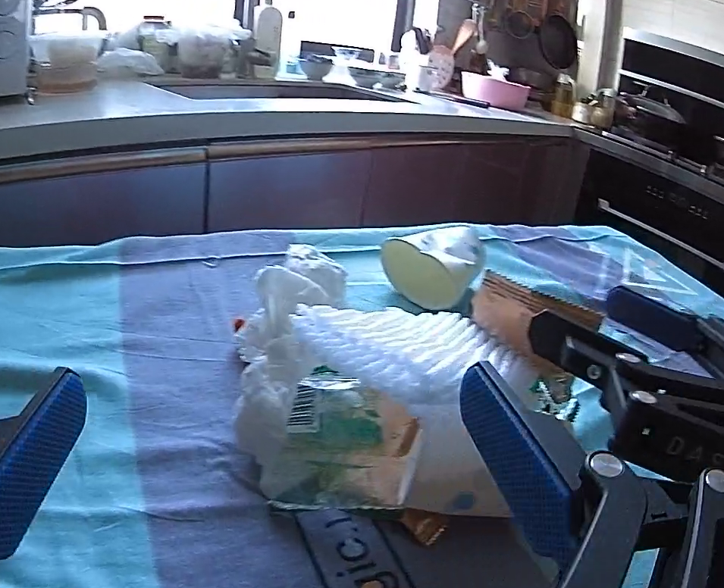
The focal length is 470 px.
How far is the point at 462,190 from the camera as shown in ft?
3.755

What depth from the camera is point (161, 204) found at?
631 millimetres

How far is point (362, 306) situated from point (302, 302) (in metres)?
0.125

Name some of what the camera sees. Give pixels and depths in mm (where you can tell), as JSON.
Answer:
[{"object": "tipped paper cup", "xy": [434, 271], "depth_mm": 378}, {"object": "oven", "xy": [706, 201]}, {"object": "ribbed white foam sheet", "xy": [380, 347], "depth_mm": 210}, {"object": "crumpled white tissue", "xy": [276, 347]}, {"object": "green-and-white wrapper", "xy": [343, 430], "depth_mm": 198}]

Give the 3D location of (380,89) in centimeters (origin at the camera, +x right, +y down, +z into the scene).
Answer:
(7.5, -61.7, 133.3)

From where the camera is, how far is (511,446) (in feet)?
0.299

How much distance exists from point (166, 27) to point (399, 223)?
0.771 meters

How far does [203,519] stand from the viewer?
0.609 feet

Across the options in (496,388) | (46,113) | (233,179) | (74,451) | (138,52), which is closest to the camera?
(496,388)

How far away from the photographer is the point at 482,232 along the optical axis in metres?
0.552

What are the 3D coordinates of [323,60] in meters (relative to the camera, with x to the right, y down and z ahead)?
(-0.097, -0.698, 1.280)

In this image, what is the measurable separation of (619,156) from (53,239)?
1.643 m

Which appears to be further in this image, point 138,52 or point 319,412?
point 138,52

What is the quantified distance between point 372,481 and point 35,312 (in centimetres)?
26.0

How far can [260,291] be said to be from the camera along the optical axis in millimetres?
253

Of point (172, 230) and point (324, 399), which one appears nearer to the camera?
point (324, 399)

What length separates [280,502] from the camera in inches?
7.95

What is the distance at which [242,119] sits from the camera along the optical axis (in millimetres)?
663
